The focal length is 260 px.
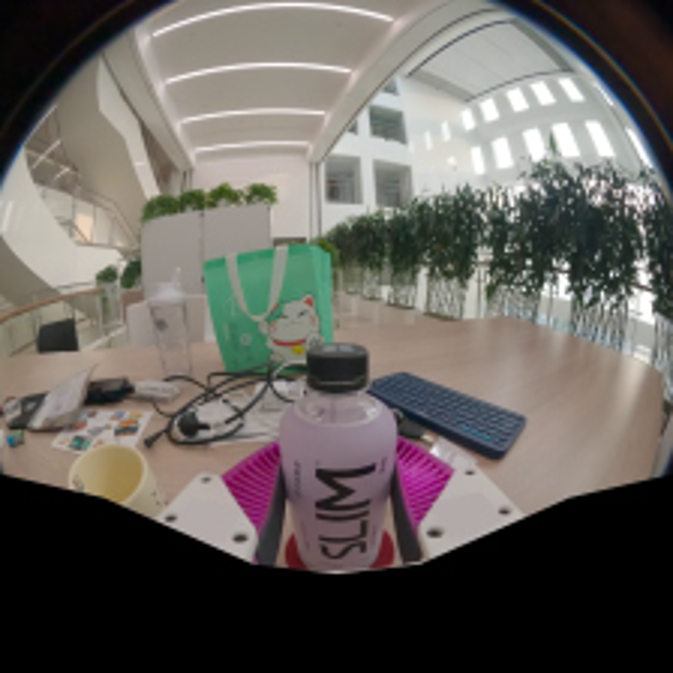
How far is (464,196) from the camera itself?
88.92 inches

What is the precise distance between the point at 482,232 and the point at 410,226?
1072 millimetres

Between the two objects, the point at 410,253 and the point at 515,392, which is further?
the point at 410,253

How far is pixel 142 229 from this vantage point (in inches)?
84.33

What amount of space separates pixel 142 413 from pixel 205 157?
8964 mm

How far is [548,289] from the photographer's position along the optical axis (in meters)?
1.751

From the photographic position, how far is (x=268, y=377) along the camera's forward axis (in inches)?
17.50

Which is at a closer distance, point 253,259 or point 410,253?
point 253,259

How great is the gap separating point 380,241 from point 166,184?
7.199 metres

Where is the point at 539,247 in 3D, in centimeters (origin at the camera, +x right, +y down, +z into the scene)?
(177.1, -76.7, 168.9)

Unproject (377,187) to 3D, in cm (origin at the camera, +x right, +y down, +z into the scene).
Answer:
(104.7, -396.7, 623.1)

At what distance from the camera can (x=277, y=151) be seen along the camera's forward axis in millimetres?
6689

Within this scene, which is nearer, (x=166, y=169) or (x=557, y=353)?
(x=557, y=353)

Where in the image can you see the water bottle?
[338, 458]

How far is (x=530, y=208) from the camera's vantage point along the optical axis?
1.657 metres

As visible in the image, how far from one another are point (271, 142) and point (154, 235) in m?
6.248

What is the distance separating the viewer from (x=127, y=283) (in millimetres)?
2381

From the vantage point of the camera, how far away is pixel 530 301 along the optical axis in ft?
6.253
